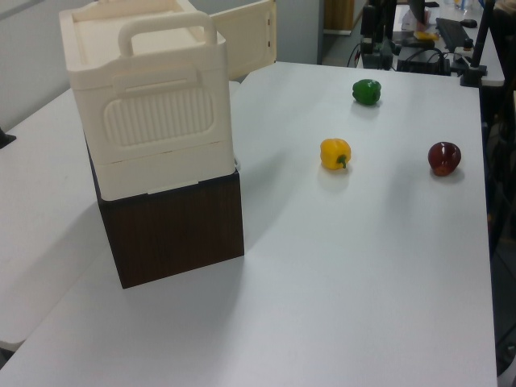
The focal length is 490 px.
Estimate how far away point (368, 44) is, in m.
1.083
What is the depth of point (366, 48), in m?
1.091
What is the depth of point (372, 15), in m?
1.035
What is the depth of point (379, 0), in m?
1.053
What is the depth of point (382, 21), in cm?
113.4
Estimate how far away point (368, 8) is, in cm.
103.5
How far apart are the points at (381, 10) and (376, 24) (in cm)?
3.2
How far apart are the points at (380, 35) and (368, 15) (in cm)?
13.4
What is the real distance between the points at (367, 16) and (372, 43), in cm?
6.7
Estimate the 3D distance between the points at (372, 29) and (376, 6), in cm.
5.2
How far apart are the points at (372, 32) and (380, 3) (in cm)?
7.4
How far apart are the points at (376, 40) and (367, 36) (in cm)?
12.1
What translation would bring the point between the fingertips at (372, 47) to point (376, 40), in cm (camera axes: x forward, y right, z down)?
3.2, 1.5, -2.7
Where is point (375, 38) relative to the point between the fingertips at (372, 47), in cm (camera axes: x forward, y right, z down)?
3.0, 1.3, -3.2
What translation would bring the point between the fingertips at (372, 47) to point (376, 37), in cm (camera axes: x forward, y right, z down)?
2.7, 1.6, -3.3
